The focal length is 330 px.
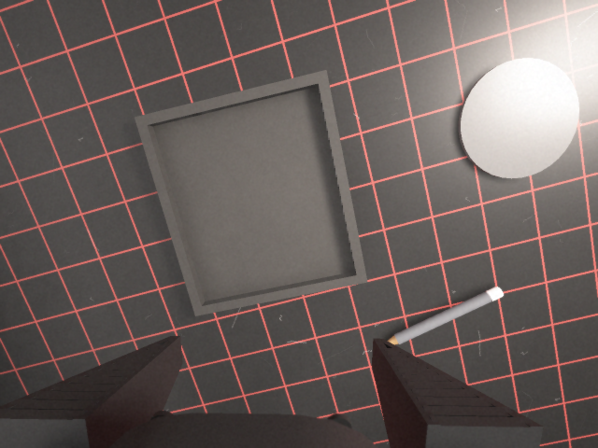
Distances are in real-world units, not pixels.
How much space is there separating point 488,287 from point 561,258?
6.1cm

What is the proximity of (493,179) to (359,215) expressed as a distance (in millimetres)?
107

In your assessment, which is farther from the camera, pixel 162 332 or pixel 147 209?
pixel 162 332

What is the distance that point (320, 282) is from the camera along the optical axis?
261 millimetres

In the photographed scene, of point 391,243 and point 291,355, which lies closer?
point 391,243

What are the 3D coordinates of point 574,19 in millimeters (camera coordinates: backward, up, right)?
(-230, 145, 194)

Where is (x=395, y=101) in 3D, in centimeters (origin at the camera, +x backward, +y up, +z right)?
(-24.4, 9.2, 7.2)

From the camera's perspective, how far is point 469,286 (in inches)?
10.67

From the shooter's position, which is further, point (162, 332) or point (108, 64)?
point (162, 332)

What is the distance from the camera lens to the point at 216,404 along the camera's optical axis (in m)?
0.301

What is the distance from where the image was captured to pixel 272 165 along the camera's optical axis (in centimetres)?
25.3

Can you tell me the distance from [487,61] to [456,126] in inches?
1.93

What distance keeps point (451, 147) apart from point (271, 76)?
0.482ft

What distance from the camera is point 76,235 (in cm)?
27.2

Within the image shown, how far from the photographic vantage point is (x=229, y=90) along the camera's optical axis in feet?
0.808

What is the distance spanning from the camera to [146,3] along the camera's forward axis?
0.236m

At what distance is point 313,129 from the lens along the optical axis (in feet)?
0.811
